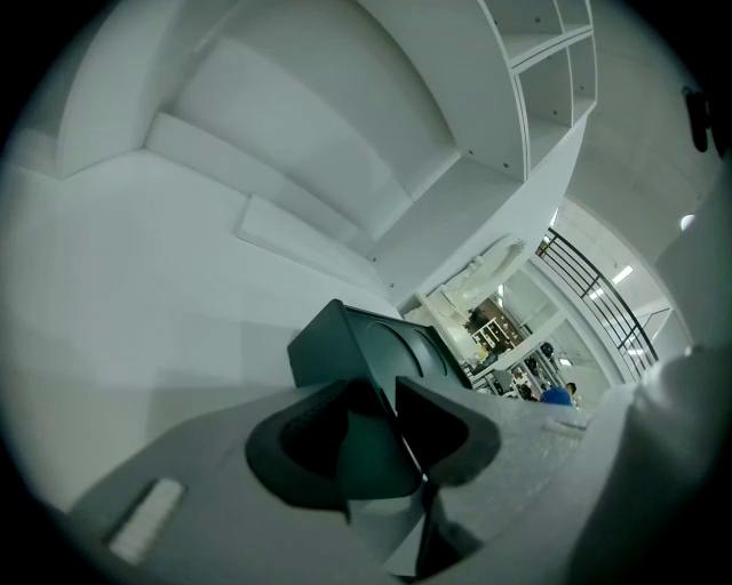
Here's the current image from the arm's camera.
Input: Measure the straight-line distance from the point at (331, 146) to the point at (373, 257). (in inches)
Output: 14.1 in
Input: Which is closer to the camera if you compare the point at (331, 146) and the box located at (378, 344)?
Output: the box located at (378, 344)
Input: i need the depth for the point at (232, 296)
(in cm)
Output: 15.2 cm
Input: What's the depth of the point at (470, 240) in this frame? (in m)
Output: 0.400 m
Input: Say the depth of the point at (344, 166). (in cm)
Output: 38.7 cm
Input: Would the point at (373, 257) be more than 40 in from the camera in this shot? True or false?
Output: false
